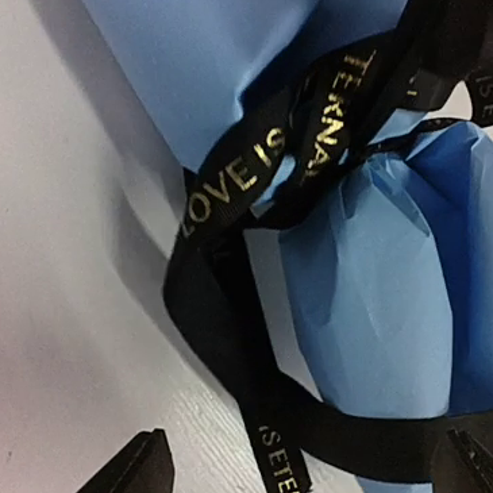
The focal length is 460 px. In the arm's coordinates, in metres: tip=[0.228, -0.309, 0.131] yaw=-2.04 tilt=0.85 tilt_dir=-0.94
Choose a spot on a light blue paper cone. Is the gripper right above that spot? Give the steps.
Light blue paper cone: at (401, 257)
Where the gripper would land: (186, 397)
Offset right in the picture ≈ 0.048 m
Offset up in the picture ≈ 0.055 m
Picture right, in the arm's axes = (cos(yaw), sin(yaw)) = (cos(-2.04), sin(-2.04)) = (-0.452, -0.892)
Picture up, in the arm's axes = (-sin(yaw), cos(yaw)) = (0.892, -0.452)
Move = offset right × picture right + offset up × picture up = 0.048 × (-0.452, -0.892) + 0.055 × (0.892, -0.452) = (0.027, -0.068) m
New position = tip + move = (0.228, -0.309) + (0.027, -0.068) = (0.255, -0.377) m
Distance to move = √(0.027² + (-0.068)²) = 0.073 m
Lined up (within 0.02 m)? 0.073 ≥ 0.02, so no
